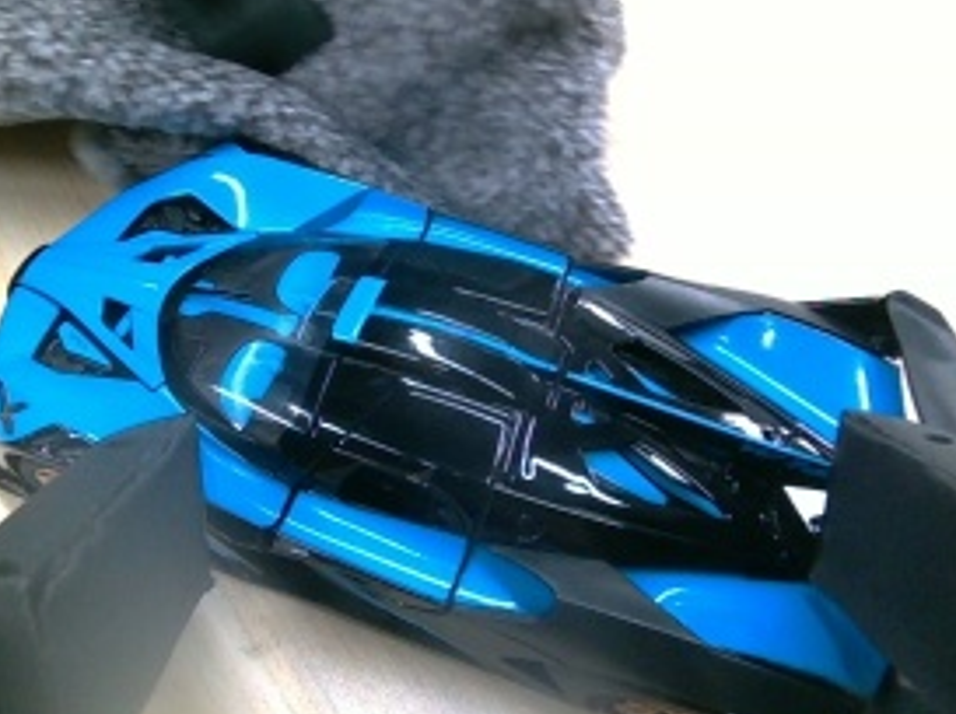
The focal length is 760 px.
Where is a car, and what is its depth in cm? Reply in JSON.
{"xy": [520, 432], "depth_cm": 9.7}
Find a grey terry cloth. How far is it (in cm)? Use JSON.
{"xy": [442, 103], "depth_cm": 13.3}
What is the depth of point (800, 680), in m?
0.08
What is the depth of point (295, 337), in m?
0.11
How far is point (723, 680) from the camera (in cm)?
8.9
